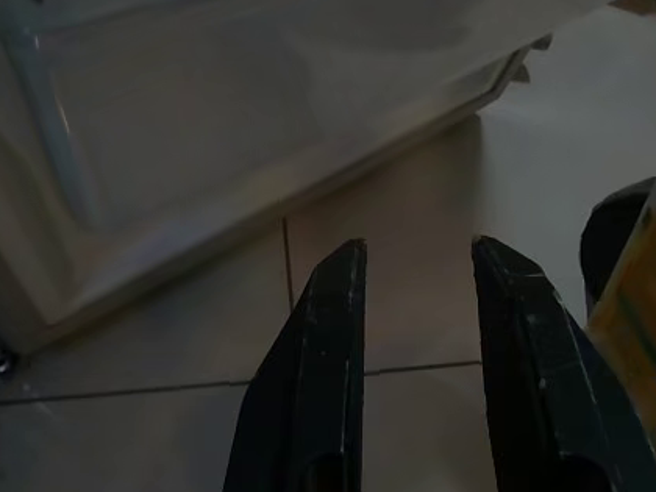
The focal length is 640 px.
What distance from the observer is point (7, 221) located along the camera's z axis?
33.3 centimetres

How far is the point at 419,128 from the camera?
0.630m

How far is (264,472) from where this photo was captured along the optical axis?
6.9cm

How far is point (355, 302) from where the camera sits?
0.087 m

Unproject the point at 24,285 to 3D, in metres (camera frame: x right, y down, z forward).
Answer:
(-0.182, 0.023, 0.399)

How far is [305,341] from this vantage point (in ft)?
0.266

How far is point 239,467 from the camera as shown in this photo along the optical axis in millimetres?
71

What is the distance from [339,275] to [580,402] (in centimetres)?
3.8

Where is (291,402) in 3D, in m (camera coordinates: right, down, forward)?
(-0.004, 0.018, 0.074)

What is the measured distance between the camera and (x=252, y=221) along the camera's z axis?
1.828ft

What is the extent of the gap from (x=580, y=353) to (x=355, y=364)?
27 mm

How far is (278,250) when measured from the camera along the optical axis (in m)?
0.576

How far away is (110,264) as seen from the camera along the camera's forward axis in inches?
18.49

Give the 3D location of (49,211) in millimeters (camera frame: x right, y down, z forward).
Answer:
(-153, -20, 361)
